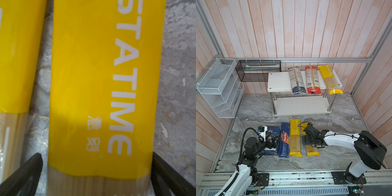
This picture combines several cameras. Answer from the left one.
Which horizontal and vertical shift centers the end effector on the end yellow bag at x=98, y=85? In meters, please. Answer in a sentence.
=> Shift it 0.004 m to the right and 0.061 m up.
